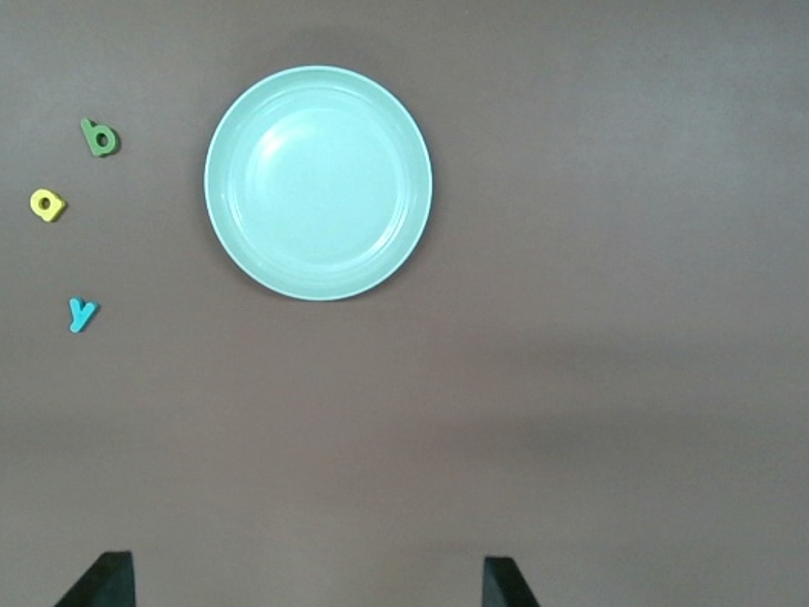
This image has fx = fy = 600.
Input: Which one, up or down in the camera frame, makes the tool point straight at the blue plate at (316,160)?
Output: Up.
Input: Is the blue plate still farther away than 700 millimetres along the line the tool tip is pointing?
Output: No.
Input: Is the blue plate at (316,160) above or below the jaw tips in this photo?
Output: Above.
